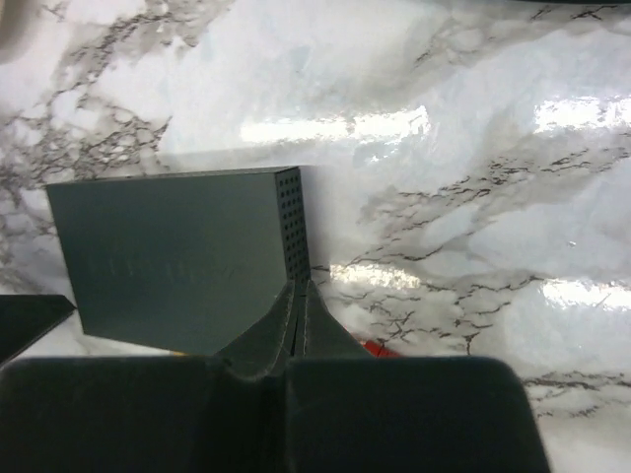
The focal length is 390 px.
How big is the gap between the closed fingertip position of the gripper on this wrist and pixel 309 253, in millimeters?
50

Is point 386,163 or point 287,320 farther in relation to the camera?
point 386,163

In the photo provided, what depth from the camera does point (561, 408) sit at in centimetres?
16.8

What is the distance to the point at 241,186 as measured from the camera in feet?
0.56

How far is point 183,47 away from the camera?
193 mm

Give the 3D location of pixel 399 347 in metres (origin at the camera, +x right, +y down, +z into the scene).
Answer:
(0.040, 0.054, 0.191)

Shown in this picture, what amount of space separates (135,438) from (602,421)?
20.0cm

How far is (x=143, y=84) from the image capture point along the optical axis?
0.687 feet

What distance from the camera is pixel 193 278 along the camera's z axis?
0.649 feet

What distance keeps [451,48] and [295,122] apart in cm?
7.3

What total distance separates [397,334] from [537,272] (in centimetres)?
6.9

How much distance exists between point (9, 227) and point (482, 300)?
1.105 ft

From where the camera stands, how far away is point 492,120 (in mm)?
149

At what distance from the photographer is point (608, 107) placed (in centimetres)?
13.4

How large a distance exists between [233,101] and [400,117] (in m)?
0.08

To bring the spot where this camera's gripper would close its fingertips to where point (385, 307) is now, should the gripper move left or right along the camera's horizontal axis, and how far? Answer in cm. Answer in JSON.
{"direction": "right", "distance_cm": 3.9}

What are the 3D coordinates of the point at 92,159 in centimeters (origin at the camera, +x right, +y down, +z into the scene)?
(-14.1, -5.0, 24.0)

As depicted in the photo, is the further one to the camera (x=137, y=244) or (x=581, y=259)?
(x=137, y=244)

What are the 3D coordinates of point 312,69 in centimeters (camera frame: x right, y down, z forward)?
(-0.3, -7.5, 17.1)

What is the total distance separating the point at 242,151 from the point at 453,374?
0.18 m

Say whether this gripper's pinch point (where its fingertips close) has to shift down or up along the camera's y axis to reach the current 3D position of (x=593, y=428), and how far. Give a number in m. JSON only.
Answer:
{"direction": "down", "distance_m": 0.062}

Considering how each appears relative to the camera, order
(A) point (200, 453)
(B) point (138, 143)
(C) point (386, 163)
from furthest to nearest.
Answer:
(B) point (138, 143), (C) point (386, 163), (A) point (200, 453)

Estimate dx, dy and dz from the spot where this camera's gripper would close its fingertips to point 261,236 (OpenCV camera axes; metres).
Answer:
(-0.019, -0.020, 0.025)

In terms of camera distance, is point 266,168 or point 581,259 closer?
point 581,259

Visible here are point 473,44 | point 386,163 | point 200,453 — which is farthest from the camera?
point 386,163

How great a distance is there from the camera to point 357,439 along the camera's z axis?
0.03 metres

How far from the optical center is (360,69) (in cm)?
16.3
